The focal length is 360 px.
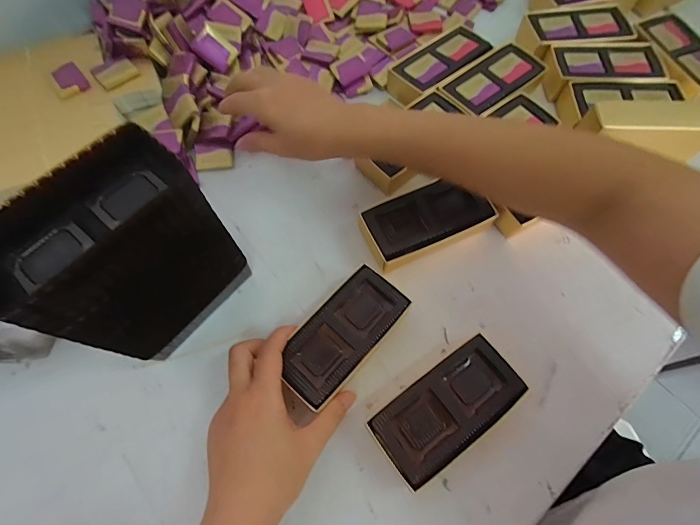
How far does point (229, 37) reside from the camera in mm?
398

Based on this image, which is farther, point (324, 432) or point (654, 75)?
point (654, 75)

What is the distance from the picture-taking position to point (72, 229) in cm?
20.2

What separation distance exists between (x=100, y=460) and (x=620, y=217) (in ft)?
1.36

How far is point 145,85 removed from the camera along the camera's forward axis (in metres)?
0.38

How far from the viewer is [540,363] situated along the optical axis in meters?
0.30

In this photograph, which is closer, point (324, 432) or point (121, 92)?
point (324, 432)

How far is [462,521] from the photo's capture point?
26.2cm

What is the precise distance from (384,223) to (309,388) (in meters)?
0.15

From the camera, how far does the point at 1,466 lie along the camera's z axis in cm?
28.1

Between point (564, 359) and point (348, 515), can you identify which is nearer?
point (348, 515)

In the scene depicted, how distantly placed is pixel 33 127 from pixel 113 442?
0.31 metres

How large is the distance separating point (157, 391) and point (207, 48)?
358 millimetres

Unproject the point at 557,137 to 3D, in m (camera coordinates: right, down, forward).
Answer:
(0.143, -0.086, 0.246)

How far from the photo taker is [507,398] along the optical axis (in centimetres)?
26.6

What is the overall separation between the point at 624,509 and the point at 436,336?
161 millimetres

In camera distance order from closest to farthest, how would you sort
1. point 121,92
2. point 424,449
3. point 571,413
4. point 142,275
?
point 142,275
point 424,449
point 571,413
point 121,92

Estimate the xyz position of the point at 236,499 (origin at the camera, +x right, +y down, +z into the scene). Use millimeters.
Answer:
(-69, 143, 217)

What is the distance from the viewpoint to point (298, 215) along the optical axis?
367mm

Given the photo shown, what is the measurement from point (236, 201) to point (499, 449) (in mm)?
327

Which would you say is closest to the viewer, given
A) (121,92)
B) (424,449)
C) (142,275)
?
(142,275)

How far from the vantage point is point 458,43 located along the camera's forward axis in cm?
41.0

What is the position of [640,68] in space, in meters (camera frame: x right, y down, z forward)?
(0.320, -0.214, 0.395)
